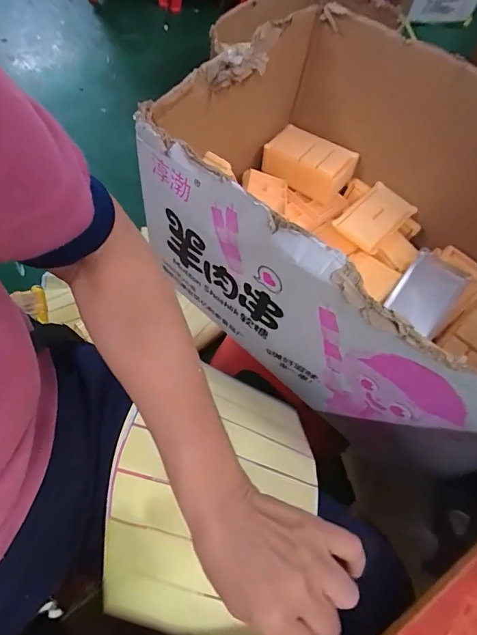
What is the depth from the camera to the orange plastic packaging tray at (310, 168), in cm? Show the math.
Edge pixels: (264, 145), (348, 181)
Real size parallel to the image plane ≈ 16.1 cm
Apparent size = √((348 − 264)² + (181 − 145)²) = 91 px
Focal length ≈ 400 px
Distance from the camera = focal length × real size ÷ apparent size = 400 × 16.1 ÷ 91 = 70.8 cm
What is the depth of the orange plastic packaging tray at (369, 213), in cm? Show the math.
Edge pixels: (350, 241), (398, 195)
Real size parallel to the image plane ≈ 10.9 cm
Apparent size = √((398 − 350)² + (241 − 195)²) = 66 px
Distance from the camera = focal length × real size ÷ apparent size = 400 × 10.9 ÷ 66 = 66.1 cm
